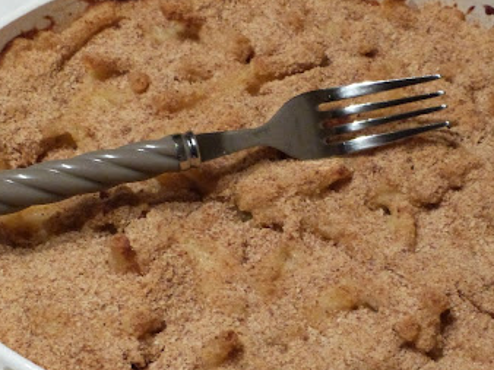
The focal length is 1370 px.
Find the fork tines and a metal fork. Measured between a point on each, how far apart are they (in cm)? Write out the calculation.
Fork tines: at (377, 119), depth ~ 49.2 cm
Metal fork: at (152, 158), depth ~ 46.2 cm
Gap across the image ~ 7.9 cm
Depth gap = 49.2 - 46.2 = 3.0 cm
Straight-line distance = sqrt(gap across the image**2 + depth gap**2) = sqrt(7.9**2 + 3.0**2) = 8.5 cm
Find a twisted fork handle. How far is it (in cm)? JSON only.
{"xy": [24, 187], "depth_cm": 45.1}
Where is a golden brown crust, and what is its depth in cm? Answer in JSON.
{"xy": [331, 242], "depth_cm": 47.3}
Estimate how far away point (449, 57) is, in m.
0.53
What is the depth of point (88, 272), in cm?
45.8
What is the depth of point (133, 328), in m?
0.44
